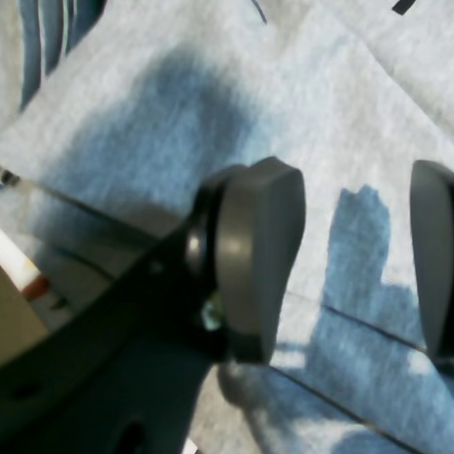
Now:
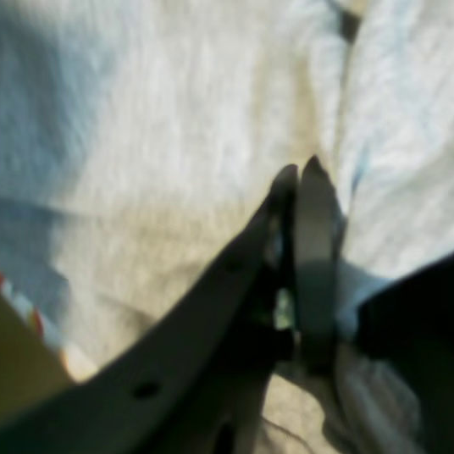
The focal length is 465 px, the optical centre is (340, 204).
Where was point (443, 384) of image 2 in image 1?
on the gripper
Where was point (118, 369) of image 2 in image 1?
on the gripper
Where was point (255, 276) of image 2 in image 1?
on the gripper
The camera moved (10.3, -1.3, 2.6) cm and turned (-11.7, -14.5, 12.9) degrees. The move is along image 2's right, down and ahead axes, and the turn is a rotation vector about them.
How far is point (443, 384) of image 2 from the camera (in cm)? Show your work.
In image 1: it moves with the camera, so can't triangulate
Depth by eye ≈ 7.3 cm
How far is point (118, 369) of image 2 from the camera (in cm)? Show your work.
In image 1: it moves with the camera, so can't triangulate
Depth by eye ≈ 6.0 cm
